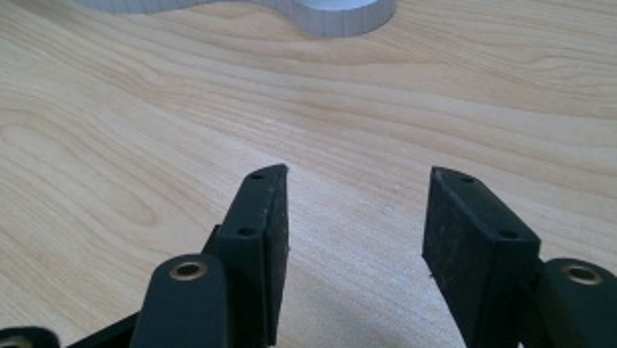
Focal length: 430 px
Give me the range from the camera to pixel (229, 142). No need to be exact. Spell it out. One hundred eighty-four millimetres.
In this image, is pixel (532, 6) over 100 millimetres away from the camera? (yes/no) Yes.
What is the depth value of pixel (130, 174)? No need to be exact. Spell it out. One hundred seventy-eight millimetres.
300 millimetres — is pixel (361, 333) closer than that to the camera? (yes/no) Yes.
Not the pixel distance, the real one: how far is pixel (130, 174) from pixel (102, 235)? No need to be exact. Spell it out. Twenty-nine millimetres.
